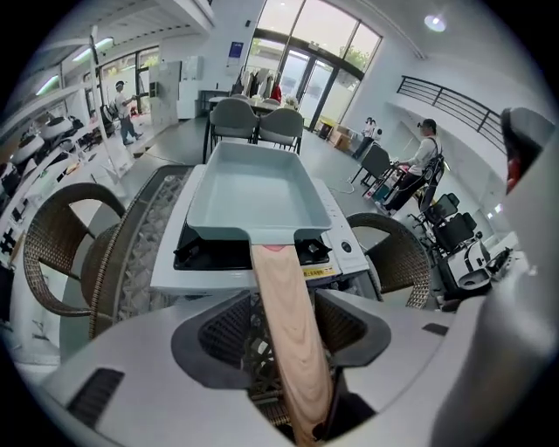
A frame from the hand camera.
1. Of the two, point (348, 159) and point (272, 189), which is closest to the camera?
Point (272, 189) is the nearer one.
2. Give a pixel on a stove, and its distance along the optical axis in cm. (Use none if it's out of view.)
(345, 252), 21.5cm
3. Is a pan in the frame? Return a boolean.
true
